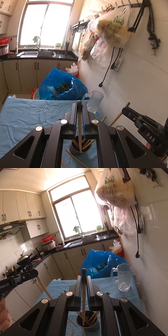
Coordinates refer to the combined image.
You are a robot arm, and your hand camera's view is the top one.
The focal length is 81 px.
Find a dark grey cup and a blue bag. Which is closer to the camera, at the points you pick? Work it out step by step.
Dark grey cup: pixel (75, 151), depth ≈ 23.9 cm
Blue bag: pixel (60, 86), depth ≈ 81.8 cm
Depths: 23.9 < 81.8
Answer: dark grey cup
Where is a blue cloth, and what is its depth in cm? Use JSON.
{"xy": [27, 115], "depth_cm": 38.5}
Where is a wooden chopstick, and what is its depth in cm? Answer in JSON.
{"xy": [79, 128], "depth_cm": 12.1}
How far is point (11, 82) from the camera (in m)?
1.186
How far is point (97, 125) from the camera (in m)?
0.073
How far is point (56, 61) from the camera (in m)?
1.304
